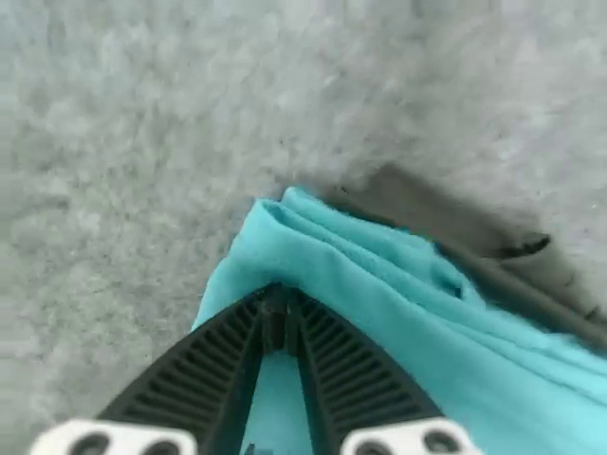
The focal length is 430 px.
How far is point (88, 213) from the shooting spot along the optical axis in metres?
0.12

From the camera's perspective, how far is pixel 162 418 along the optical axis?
8.0 cm

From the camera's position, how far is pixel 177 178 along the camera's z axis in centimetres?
12.8

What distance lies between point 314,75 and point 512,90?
0.249 feet

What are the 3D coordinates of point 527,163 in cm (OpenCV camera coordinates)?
(8.1, -2.4, 16.1)

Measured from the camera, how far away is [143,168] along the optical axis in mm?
125

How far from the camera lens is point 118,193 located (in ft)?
0.41

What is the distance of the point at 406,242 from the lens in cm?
12.2

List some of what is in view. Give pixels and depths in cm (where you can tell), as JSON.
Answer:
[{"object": "folded teal shirt", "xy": [379, 303]}, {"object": "dark strip", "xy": [446, 232], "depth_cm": 12.9}]

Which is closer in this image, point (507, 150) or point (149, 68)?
point (149, 68)

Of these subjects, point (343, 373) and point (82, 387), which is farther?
point (82, 387)

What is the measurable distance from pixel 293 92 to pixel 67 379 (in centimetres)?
10.8

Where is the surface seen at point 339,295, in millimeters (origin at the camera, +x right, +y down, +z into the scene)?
(7, 19, 121)

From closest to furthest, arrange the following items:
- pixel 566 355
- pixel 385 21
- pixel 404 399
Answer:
pixel 404 399 → pixel 566 355 → pixel 385 21

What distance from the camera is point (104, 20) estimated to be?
4.75 inches

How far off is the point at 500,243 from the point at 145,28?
12.6 cm

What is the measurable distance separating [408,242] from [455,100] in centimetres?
6.2

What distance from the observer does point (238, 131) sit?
132mm
